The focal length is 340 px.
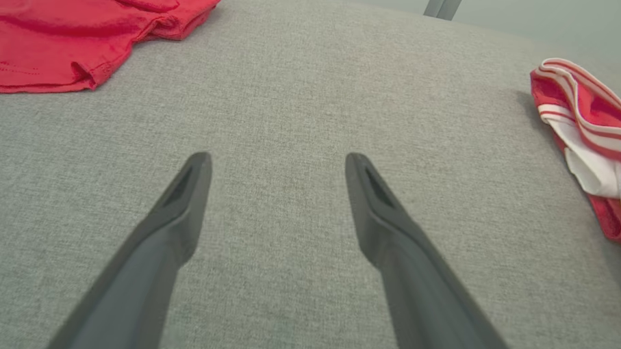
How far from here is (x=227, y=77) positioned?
0.246 m

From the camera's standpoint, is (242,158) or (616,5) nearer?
(242,158)

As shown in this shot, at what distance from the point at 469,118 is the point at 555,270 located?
12.1cm

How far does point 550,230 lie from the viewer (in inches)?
8.66

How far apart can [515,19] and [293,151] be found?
2.562 ft

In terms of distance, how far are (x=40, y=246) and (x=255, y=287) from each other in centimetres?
10.6

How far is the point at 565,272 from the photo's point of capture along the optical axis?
205 mm

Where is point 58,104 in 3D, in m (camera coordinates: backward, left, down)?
(-0.196, 0.165, -0.045)

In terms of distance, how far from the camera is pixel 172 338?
0.145m

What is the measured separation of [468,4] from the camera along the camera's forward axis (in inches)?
28.66

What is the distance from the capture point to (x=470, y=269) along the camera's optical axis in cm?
19.3

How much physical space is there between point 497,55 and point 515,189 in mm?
199

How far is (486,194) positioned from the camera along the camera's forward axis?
0.227 meters

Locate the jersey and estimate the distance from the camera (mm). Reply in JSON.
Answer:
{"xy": [617, 136], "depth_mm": 236}

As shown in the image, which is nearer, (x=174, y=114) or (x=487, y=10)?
(x=174, y=114)

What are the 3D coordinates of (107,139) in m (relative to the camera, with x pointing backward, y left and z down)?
(-0.188, 0.122, -0.020)

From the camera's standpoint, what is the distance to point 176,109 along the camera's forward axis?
0.214 m

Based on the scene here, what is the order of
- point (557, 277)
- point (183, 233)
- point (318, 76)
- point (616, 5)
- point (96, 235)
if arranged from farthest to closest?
point (616, 5) > point (318, 76) > point (557, 277) > point (96, 235) > point (183, 233)
